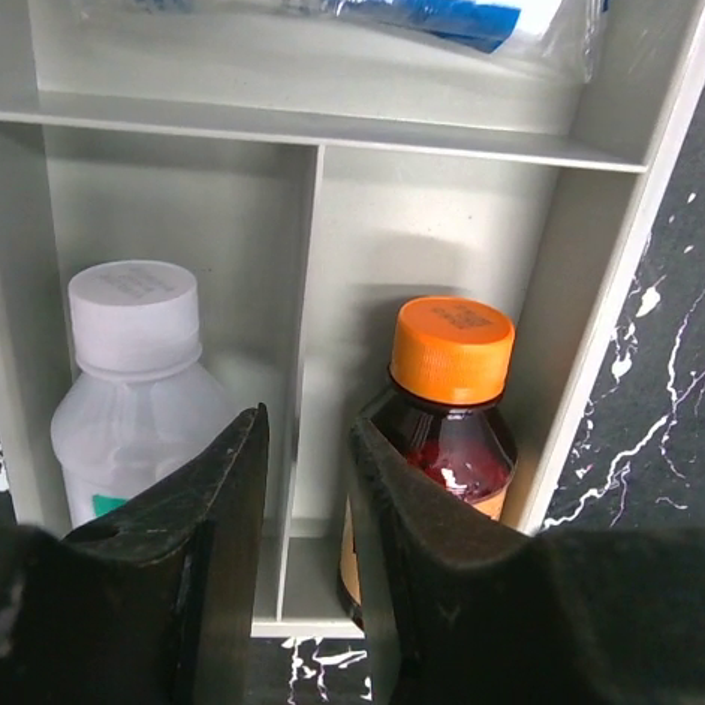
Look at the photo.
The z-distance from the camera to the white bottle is 12.9 centimeters.
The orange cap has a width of 2.7 centimeters.
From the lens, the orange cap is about 13.3 centimeters away.
